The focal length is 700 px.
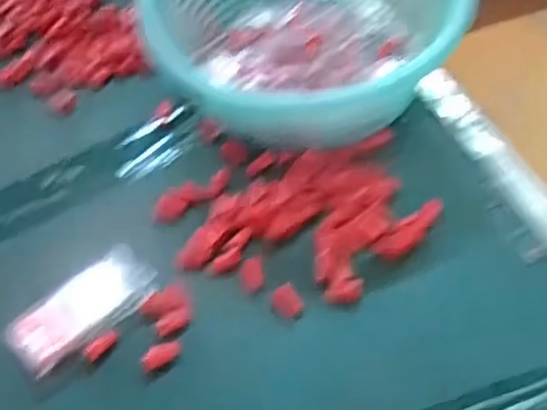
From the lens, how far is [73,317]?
517mm

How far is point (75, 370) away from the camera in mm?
498

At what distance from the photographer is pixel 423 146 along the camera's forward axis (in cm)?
59.2

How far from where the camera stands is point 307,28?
2.177 ft

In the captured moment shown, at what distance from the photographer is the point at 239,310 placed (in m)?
0.52

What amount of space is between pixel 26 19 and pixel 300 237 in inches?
15.85

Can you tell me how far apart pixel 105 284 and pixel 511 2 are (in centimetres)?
187.2

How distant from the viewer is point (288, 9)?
0.68 meters

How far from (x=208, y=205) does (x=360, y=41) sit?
0.20 meters

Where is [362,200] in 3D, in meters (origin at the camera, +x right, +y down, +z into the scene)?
(0.072, -0.004, 0.568)

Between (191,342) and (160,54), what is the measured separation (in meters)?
0.24

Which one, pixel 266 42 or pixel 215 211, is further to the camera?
pixel 266 42

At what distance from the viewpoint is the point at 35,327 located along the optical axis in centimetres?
51.3

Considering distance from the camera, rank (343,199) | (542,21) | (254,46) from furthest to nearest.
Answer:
(542,21) → (254,46) → (343,199)

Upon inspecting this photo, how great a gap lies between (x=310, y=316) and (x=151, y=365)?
12.0cm

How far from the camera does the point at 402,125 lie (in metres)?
0.60

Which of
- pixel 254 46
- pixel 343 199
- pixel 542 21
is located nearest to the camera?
pixel 343 199

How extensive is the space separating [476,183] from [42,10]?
1.586 ft

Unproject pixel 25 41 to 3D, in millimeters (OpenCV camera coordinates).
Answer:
(-257, -170, 721)

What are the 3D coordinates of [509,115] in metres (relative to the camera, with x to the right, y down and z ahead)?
(0.601, -0.227, 1.804)

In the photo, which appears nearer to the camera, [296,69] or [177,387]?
[177,387]

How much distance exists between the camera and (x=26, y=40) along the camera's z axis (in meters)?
0.72
